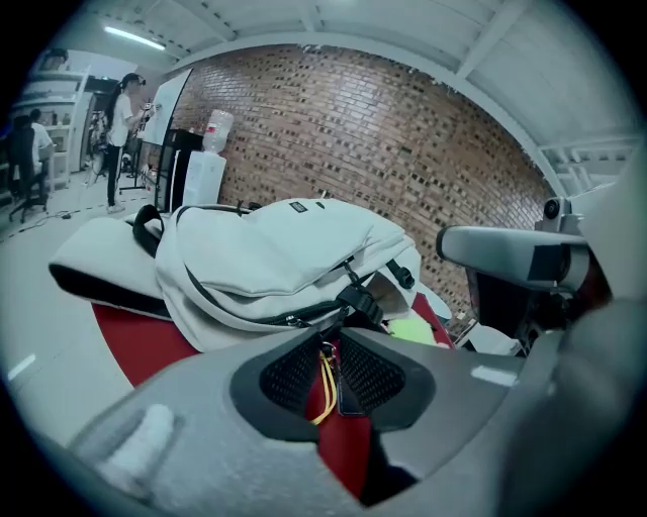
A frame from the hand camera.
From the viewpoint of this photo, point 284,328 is 14 cm away.
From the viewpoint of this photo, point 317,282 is 18 cm away.
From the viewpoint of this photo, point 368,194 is 126 cm away.
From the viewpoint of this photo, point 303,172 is 131 cm away.
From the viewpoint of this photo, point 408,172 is 112 cm away.
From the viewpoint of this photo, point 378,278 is 21 cm away.
